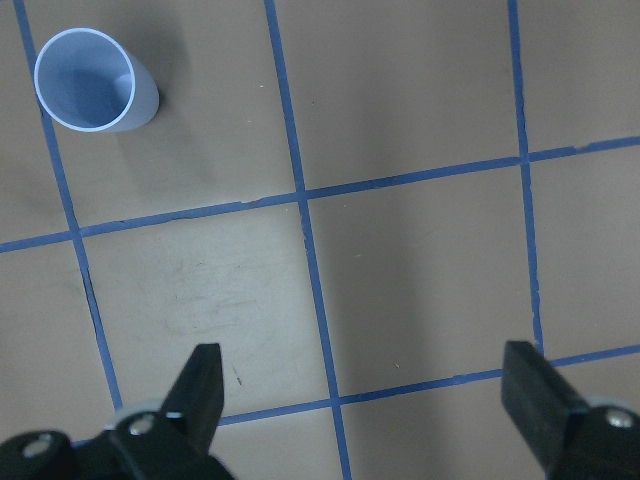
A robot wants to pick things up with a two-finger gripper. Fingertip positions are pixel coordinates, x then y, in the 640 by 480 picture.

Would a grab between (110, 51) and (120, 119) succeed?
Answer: No

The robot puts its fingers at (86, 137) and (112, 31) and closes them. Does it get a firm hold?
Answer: Yes

